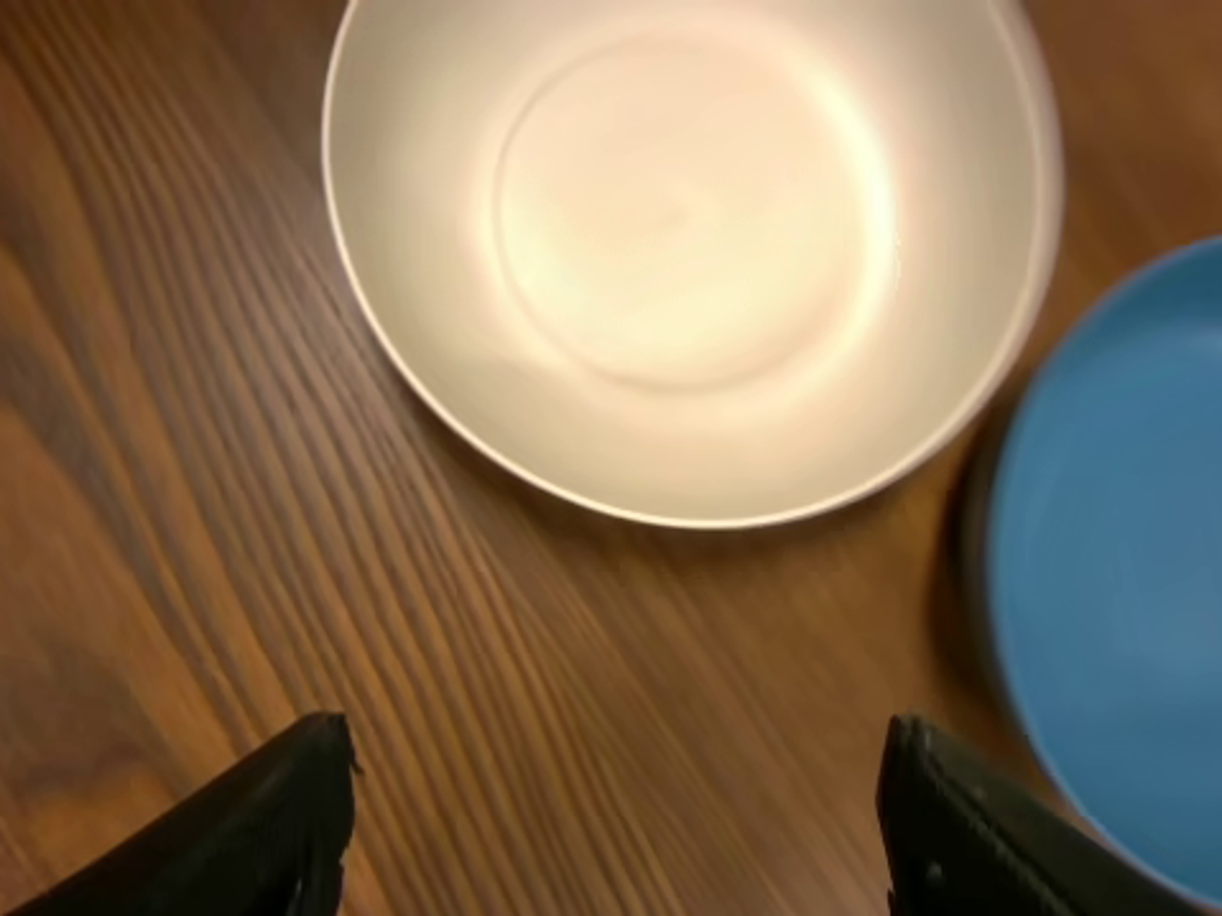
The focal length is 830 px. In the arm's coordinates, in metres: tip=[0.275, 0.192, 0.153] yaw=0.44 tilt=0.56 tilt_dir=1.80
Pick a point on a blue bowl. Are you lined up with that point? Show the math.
Blue bowl: at (1213, 549)
Going straight down, the gripper lands at: (550, 614)
Gap right in the image ≈ 0.231 m
Gap up in the image ≈ 0.022 m
Image right, in the arm's axes = (cos(yaw), sin(yaw)) = (cos(0.44), sin(0.44)) = (0.905, 0.426)
Image up, in the arm's axes = (-sin(yaw), cos(yaw)) = (-0.426, 0.905)
Move = gap right × image right + gap up × image up = 0.231 × (0.905, 0.426) + 0.022 × (-0.426, 0.905) = (0.200, 0.118) m
New position = tip + move = (0.275, 0.192) + (0.200, 0.118) = (0.475, 0.310) m
Length of the move = √(0.200² + 0.118²) = 0.232 m
Lined up (within 0.02 m)? 0.232 ≥ 0.02, so no
